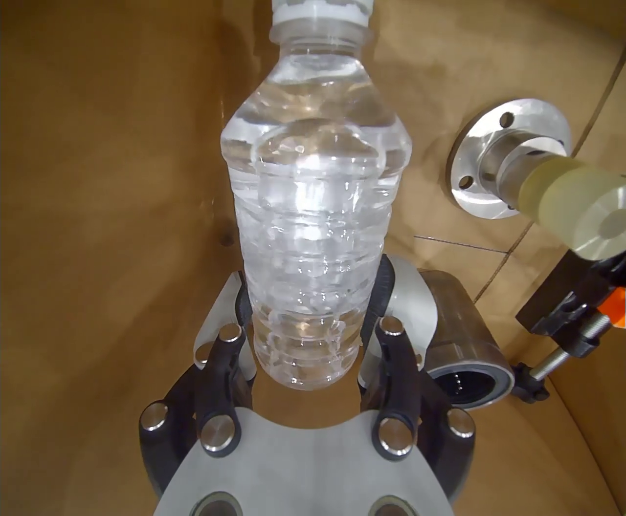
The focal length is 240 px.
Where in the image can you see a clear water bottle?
(313, 206)

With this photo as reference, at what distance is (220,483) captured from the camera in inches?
2.04

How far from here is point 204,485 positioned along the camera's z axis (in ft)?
0.169

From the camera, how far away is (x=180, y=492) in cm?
5.1

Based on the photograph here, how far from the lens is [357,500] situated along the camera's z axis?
0.164 ft

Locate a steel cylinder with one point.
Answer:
(460, 343)
